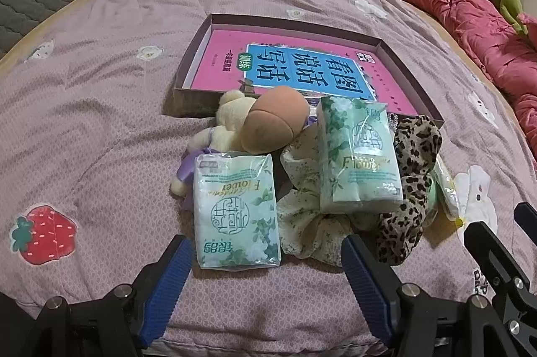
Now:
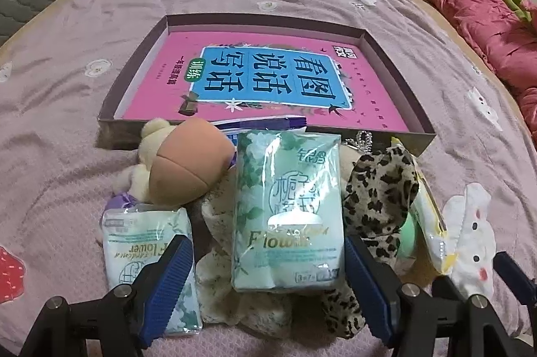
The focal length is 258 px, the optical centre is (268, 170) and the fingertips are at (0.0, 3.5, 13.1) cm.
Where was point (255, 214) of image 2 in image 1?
[345, 146]
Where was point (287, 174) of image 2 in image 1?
[360, 123]
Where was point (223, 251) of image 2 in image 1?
[304, 189]
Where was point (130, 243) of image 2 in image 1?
[222, 182]
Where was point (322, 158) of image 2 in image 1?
[378, 116]
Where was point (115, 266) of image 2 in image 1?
[207, 203]
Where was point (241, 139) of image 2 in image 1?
[325, 100]
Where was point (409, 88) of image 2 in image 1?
[420, 87]
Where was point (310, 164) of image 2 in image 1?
[372, 119]
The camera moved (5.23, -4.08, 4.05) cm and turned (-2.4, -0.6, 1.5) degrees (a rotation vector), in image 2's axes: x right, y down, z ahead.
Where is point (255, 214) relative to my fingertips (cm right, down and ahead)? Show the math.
Same point in image 1: (345, 146)
Lens distortion: small
Corrected for the turn = (345, 146) rotated by (2.4, 0.6, -1.5) degrees = (348, 133)
Disparity in x = 348 − 255 = 93 px
Pixels from centre = 348 − 268 = 80 px
Depth = (focal length × move right − pixels from centre × move ahead) / disparity = (258 × 5.23 − 80 × 4.05) / 93 = (1349.34 − 324) / 93 = 1025.34 / 93 = 11.0 cm
Right of the camera = (x − centre x) × depth / focal length = (255 − 268) × 11.0 / 258 = -0.6 cm
Down from the camera = (y − centre y) × depth / focal length = (214 − 170) × 11.0 / 258 = 1.9 cm
From the fingertips = (right, down, depth) − fingertips = (-0.6, 1.9, 11.0) − (0.0, 3.5, 13.1) = (-0.6, -1.6, -2.1) cm
If I closed now, would that point be between the fingertips? no
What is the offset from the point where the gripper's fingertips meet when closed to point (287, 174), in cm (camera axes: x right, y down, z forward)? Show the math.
Same point in image 1: (360, 123)
Lens distortion: too large to triangulate
Depth ≈ 11.6 cm
Right of the camera = (x − centre x) × depth / focal length = (287 − 268) × 11.6 / 258 = 0.9 cm
Down from the camera = (y − centre y) × depth / focal length = (174 − 170) × 11.6 / 258 = 0.2 cm
From the fingertips = (right, down, depth) − fingertips = (0.9, 0.2, 11.6) − (0.0, 3.5, 13.1) = (0.9, -3.3, -1.5) cm
If I closed now, would that point be between the fingertips? no
